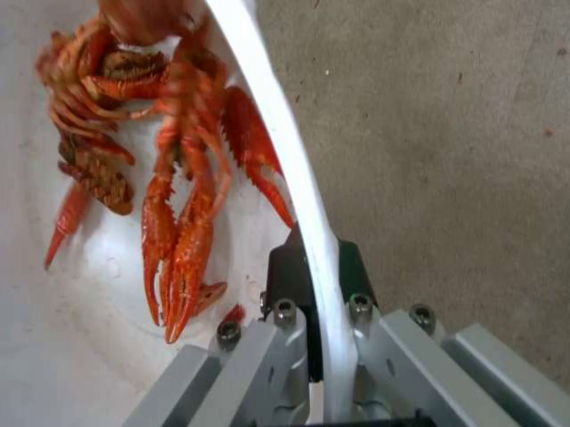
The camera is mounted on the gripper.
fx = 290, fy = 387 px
- the point at (472, 314) distance to camera: 69.2 centimeters
- the point at (35, 197) depth: 17.6 centimeters
- the point at (27, 150) distance from viewpoint: 16.6 centimeters
- depth at the point at (487, 241): 65.8 centimeters
- the point at (459, 224) camera distance: 66.5 centimeters
- the point at (27, 150) to the point at (487, 241) dist: 78.1 centimeters
